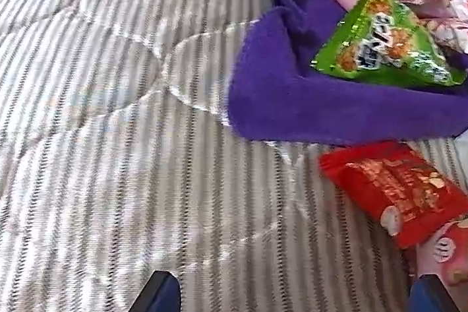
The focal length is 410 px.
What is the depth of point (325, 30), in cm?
27.0
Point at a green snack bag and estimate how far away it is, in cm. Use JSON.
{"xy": [380, 42], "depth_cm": 22.2}
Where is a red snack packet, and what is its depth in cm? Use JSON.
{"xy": [387, 179], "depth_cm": 18.9}
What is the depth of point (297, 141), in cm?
21.9
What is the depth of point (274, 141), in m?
0.219
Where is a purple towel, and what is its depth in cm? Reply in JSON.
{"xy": [278, 99], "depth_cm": 20.0}
